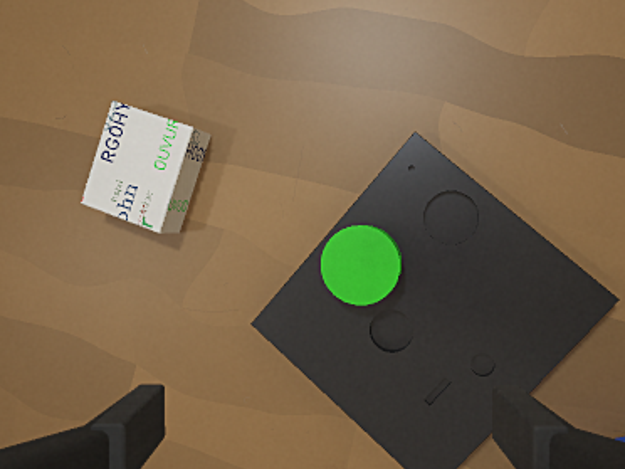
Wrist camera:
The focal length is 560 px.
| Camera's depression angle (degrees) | 78 |
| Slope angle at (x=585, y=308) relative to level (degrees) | 0 |
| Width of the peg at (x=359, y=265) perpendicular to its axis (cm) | 5 |
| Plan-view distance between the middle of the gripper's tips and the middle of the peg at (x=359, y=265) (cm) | 3 |
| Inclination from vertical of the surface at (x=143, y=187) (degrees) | 90 |
